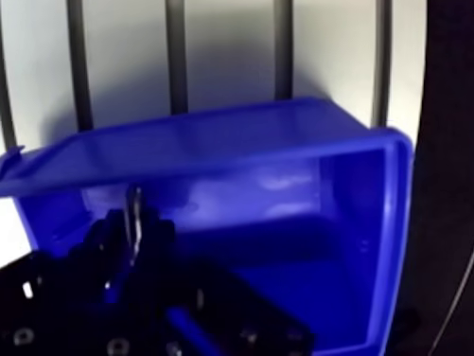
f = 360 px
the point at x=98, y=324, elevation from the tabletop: 10.7 cm
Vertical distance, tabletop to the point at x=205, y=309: 8.2 cm
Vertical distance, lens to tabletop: 17.2 cm
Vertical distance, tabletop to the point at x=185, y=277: 7.2 cm
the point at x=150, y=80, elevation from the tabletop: 0.0 cm
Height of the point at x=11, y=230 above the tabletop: 0.0 cm
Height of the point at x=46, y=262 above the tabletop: 7.3 cm
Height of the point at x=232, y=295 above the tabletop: 8.5 cm
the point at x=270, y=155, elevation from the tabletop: 7.4 cm
